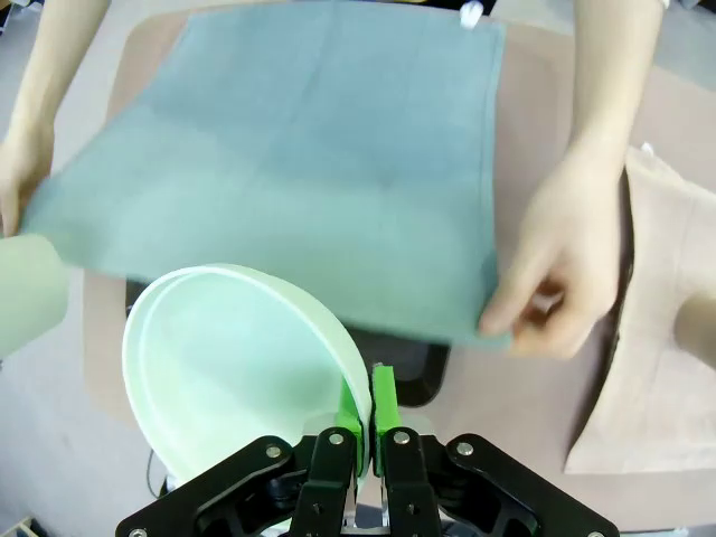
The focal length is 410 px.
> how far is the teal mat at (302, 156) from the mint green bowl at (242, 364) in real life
The estimated distance from the teal mat at (302, 156) to the mint green bowl at (242, 364) is 26.3 cm.
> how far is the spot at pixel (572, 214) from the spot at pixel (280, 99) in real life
The estimated distance from the spot at pixel (572, 214) to the spot at pixel (280, 99) is 33.0 cm.
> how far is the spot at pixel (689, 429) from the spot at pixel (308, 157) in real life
The estimated distance from the spot at pixel (689, 429) to the spot at pixel (308, 157) is 55.4 cm.
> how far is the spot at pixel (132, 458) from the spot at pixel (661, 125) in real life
The estimated distance from the spot at pixel (132, 458) to the spot at pixel (661, 125) is 211.8 cm.
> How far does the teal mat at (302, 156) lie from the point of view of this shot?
From where the picture was taken, the teal mat at (302, 156) is about 38.1 cm away.
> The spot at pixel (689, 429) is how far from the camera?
Along the camera's viewing axis, the spot at pixel (689, 429) is 35.9 cm out.
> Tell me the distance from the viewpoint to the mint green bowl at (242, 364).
In this image, the depth of the mint green bowl at (242, 364) is roughly 16.8 cm.
